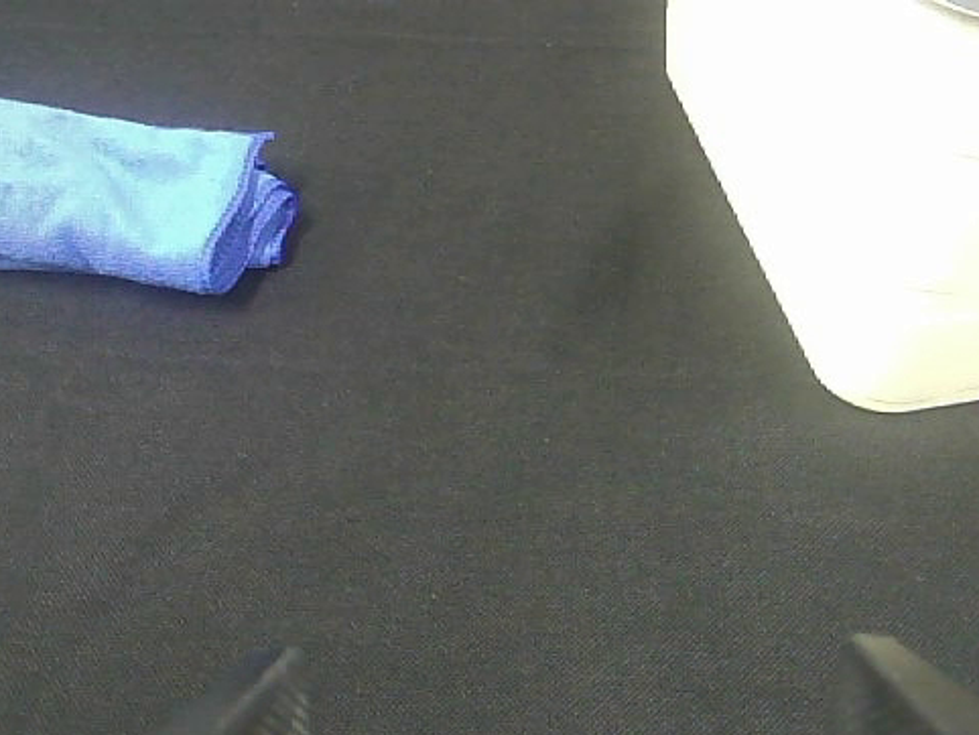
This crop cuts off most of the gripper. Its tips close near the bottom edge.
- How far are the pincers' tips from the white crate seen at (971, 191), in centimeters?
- ~27.5 centimeters.
